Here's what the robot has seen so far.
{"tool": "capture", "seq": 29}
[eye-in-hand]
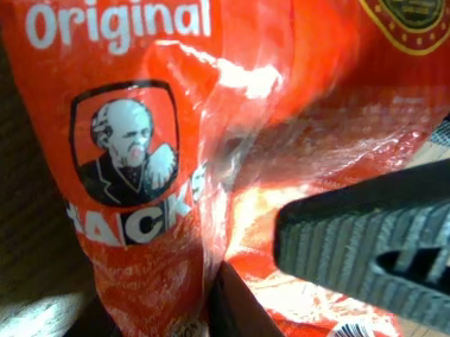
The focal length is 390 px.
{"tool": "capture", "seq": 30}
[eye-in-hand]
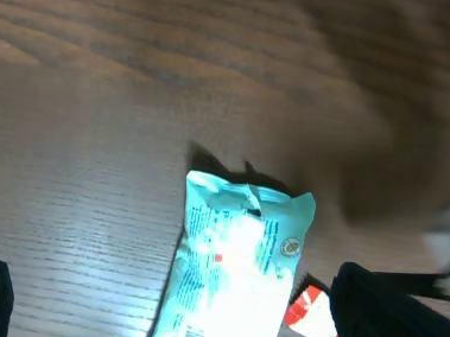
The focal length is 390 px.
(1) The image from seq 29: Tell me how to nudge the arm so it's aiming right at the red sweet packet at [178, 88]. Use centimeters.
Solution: 0.3 right; 5.4 up
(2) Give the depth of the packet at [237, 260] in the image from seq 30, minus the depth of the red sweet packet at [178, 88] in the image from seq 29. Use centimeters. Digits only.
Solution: 17.3
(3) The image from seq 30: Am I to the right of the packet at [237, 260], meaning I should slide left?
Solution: no
